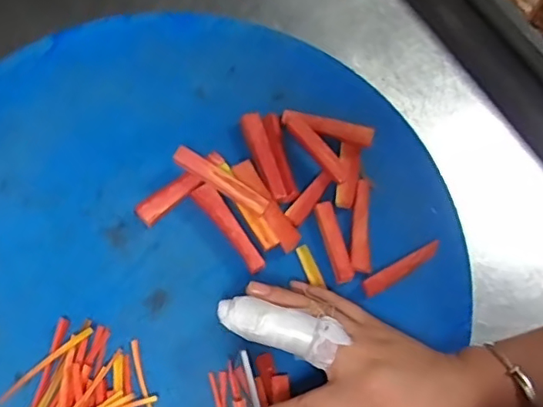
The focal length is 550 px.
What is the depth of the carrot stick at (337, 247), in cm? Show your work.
Edges: (321, 202), (347, 282)
True size ~ 6.0 cm
Size in pixels = sqrt((347 - 321)**2 + (282 - 202)**2) = 84 px
Distance = focal length * true size / size in pixels = 550 * 6.0 / 84 = 39.3 cm
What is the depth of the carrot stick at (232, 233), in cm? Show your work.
Edges: (198, 187), (262, 268)
True size ~ 7.3 cm
Size in pixels = sqrt((262 - 198)**2 + (268 - 187)**2) = 103 px
Distance = focal length * true size / size in pixels = 550 * 7.3 / 103 = 39.0 cm
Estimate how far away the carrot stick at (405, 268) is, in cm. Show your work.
Edges: (363, 290), (438, 247)
True size ~ 6.2 cm
Size in pixels = sqrt((438 - 363)**2 + (290 - 247)**2) = 86 px
Distance = focal length * true size / size in pixels = 550 * 6.2 / 86 = 39.7 cm
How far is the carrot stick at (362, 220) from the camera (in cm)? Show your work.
Edges: (359, 180), (361, 273)
True size ~ 6.7 cm
Size in pixels = sqrt((361 - 359)**2 + (273 - 180)**2) = 93 px
Distance = focal length * true size / size in pixels = 550 * 6.7 / 93 = 39.6 cm
